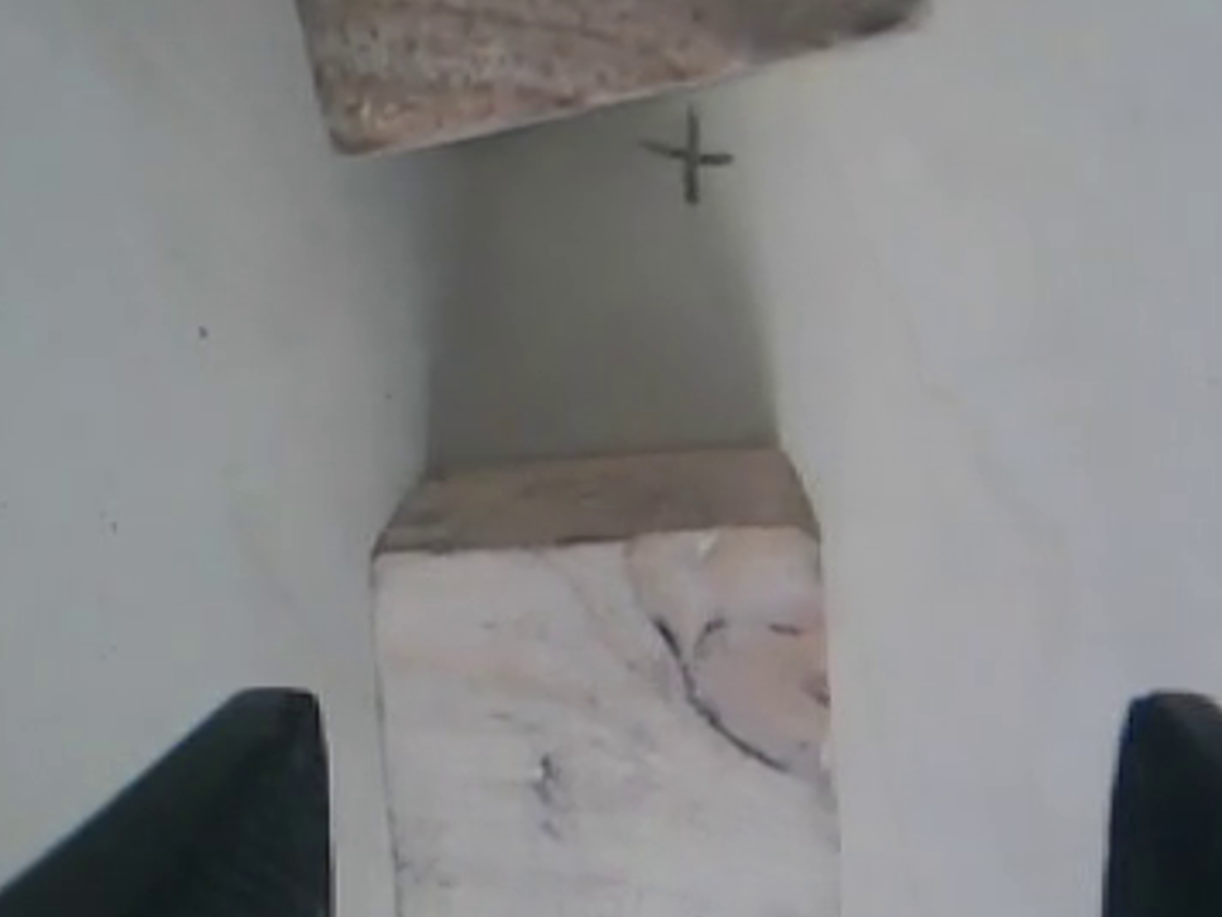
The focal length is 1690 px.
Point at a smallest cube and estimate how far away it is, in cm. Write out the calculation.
Location: (602, 626)
Edges: (381, 725), (826, 693)
Size in pixels = √((826 - 381)² + (725 - 693)²) = 446 px
Actual size ≈ 3.9 cm
Distance from the camera = focal length × actual size / size in pixels = 1690 × 3.9 / 446 = 14.8 cm
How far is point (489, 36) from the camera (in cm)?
13.0
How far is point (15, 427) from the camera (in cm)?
18.1
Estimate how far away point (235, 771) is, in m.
0.10
